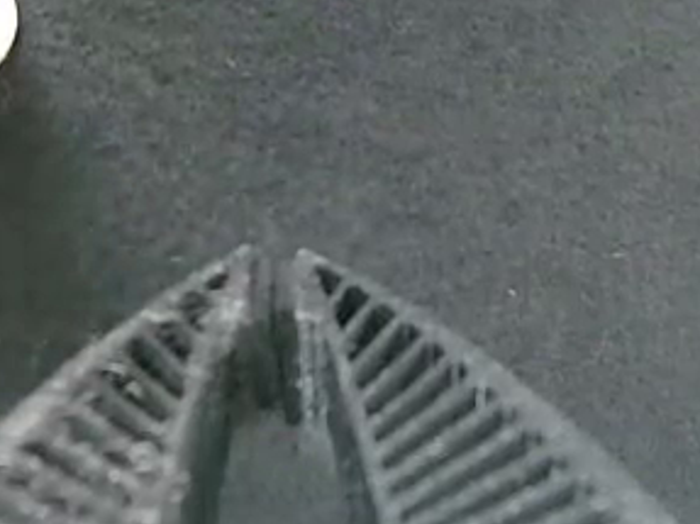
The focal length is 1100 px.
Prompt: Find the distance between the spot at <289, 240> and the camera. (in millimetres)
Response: 205 millimetres

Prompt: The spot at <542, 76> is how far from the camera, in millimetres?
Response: 236 millimetres

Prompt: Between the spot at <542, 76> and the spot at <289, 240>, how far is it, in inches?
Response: 2.8 inches

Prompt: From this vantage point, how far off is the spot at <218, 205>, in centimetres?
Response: 20.5 centimetres

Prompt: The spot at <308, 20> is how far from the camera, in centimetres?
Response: 23.0 centimetres

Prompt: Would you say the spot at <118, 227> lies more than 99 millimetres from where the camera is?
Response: Yes

